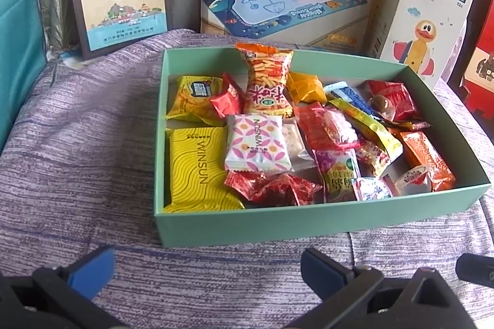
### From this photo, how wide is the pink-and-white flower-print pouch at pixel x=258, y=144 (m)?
About 0.058 m across.

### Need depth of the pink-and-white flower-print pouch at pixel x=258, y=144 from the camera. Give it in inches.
Its depth is about 10.7 in.

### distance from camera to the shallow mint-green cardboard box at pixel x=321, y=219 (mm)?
Approximately 225 mm.

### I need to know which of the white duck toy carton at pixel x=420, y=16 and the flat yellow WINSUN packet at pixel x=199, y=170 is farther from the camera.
My answer is the white duck toy carton.

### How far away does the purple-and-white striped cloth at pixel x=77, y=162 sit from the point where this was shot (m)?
Approximately 0.303 m.

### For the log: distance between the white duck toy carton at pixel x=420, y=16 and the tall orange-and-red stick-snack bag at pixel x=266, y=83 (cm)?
Approximately 32.7 cm.

